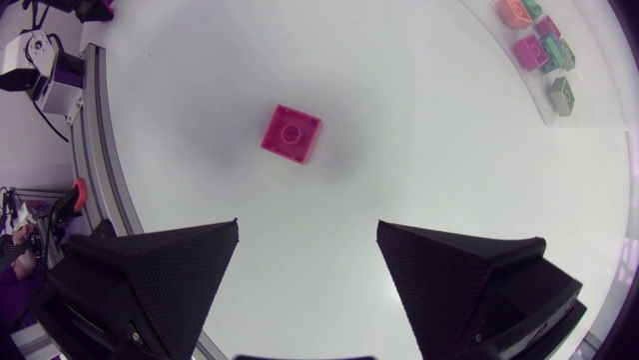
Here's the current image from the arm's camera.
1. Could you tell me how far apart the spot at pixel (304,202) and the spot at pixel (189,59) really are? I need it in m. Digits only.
0.177
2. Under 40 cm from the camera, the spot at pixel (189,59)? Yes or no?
Yes.
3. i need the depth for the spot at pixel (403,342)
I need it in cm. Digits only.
15.7
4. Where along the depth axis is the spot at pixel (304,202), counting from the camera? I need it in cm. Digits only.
16.9
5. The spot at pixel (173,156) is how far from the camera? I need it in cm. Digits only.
18.5
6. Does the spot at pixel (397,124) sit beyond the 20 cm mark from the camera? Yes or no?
No.
